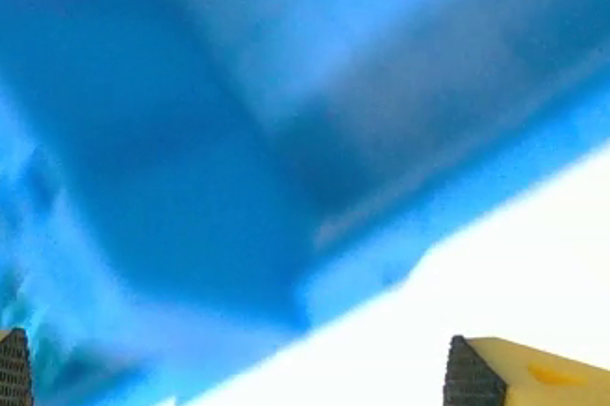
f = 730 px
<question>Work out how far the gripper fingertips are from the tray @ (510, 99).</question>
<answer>15.4 centimetres</answer>
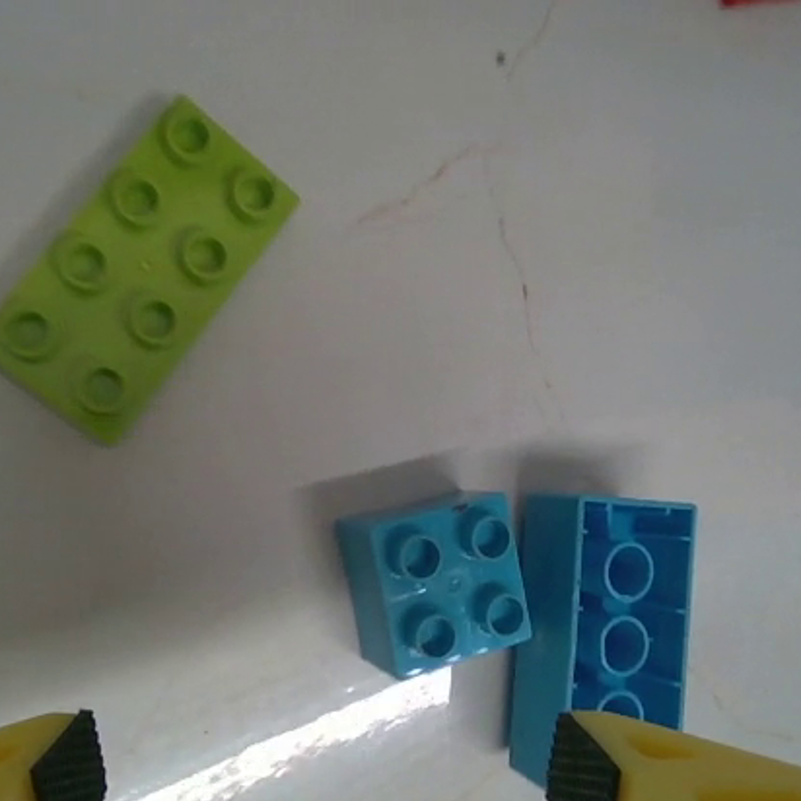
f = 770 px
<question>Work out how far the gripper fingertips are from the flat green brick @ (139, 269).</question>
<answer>9.4 centimetres</answer>
